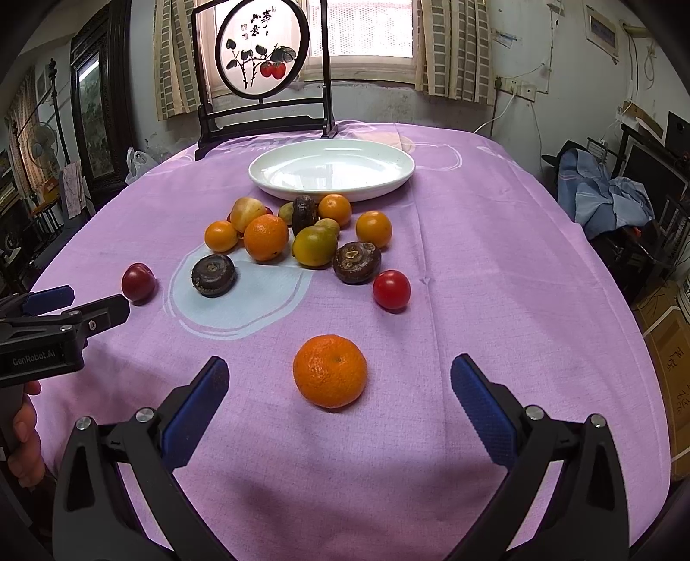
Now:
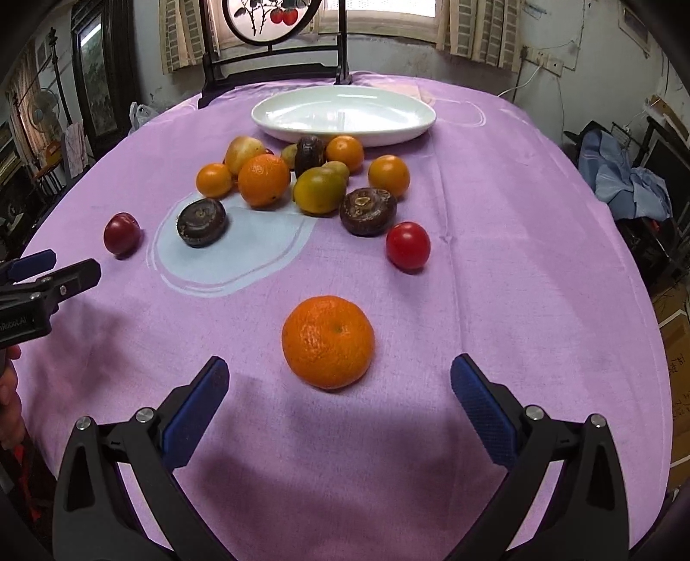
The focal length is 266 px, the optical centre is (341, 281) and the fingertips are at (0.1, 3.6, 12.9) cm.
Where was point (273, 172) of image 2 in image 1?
[274, 232]
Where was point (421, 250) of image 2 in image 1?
[403, 293]
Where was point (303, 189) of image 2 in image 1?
[301, 246]
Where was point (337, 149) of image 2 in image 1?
[328, 207]
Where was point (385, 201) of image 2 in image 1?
[371, 253]
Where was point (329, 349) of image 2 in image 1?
[331, 375]
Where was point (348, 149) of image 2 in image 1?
[337, 207]
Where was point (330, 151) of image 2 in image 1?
[322, 209]
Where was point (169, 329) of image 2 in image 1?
[190, 367]
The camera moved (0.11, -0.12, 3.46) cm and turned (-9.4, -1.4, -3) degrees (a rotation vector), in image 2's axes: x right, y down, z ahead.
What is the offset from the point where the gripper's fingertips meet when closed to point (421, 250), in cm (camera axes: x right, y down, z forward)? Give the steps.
In image 1: (403, 293)
Lens distortion: too large to triangulate
Estimated depth ~ 15.8 cm
Right of the camera ~ 4.9 cm
Down from the camera ~ -2.0 cm
Offset = (right, down, depth) - fingertips = (4.9, -2.0, 15.8) - (0.1, 3.6, 12.9) = (4.8, -5.6, 2.9) cm
Between the fingers? no
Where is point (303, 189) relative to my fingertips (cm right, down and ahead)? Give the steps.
In image 1: (301, 246)
Lens distortion: small
With the camera's turn undone = (301, 246) rotated by (9.4, 1.4, 3) degrees = (309, 198)
Parallax in y = 198 - 189 = 9 px, too small to triangulate
Estimated depth ~ 19.1 cm
Right of the camera ~ -2.9 cm
Down from the camera ~ -7.0 cm
Offset = (right, down, depth) - fingertips = (-2.9, -7.0, 19.1) - (0.1, 3.6, 12.9) = (-3.0, -10.6, 6.2) cm
Between the fingers? no
